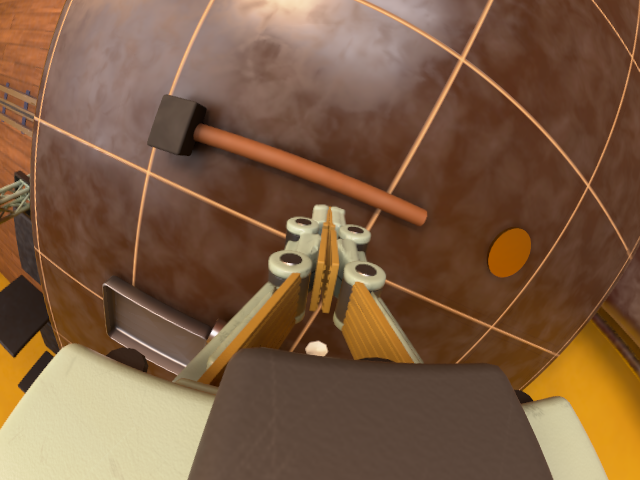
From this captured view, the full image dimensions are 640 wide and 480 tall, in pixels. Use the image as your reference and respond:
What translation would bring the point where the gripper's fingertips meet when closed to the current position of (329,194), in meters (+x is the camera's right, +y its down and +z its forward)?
(0.005, -0.041, 0.064)

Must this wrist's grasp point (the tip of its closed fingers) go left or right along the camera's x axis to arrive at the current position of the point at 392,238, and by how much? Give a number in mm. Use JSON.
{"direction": "right", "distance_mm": 73}

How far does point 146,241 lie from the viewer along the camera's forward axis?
0.301 meters

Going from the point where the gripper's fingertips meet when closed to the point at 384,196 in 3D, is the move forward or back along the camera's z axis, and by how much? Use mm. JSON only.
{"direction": "forward", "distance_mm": 46}

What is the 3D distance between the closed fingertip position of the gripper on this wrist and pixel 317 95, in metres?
0.131

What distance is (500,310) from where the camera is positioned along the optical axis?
325 millimetres

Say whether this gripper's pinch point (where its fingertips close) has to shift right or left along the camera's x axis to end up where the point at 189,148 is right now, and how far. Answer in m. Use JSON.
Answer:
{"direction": "left", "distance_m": 0.130}

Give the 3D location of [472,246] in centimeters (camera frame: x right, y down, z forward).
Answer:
(17.7, 0.8, 28.6)

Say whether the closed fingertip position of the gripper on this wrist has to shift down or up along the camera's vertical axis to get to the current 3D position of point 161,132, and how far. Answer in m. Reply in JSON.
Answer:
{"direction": "up", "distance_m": 0.095}

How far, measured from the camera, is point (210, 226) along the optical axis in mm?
289

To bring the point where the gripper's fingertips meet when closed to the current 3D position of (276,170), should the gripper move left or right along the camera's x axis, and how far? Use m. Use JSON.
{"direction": "left", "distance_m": 0.047}

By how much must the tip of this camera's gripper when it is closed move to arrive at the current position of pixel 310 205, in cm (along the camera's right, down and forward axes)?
(-1.4, -3.1, 6.9)

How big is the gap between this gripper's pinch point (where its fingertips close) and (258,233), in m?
0.110

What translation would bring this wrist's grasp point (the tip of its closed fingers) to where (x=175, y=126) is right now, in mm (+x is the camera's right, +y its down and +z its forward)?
(-135, -99, 5)

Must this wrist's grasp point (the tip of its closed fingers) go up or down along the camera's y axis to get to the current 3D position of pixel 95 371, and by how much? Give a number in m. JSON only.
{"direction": "down", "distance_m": 0.027}

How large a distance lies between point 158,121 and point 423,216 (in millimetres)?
270

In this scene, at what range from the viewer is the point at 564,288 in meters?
0.308

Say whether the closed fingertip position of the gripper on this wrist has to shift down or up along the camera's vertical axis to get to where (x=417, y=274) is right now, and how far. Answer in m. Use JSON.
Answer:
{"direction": "down", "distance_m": 0.044}
